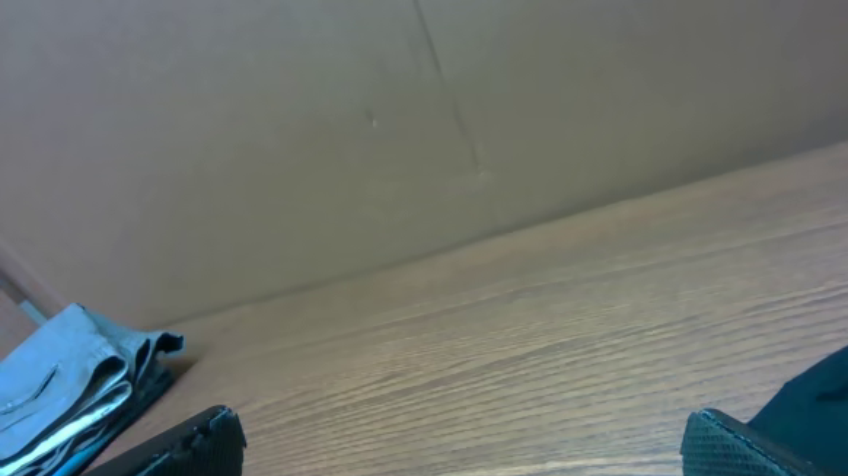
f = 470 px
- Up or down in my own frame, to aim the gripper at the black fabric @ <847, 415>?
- Down.
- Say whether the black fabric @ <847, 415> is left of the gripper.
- Nope.
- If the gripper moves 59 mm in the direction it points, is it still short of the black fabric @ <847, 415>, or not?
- Yep.
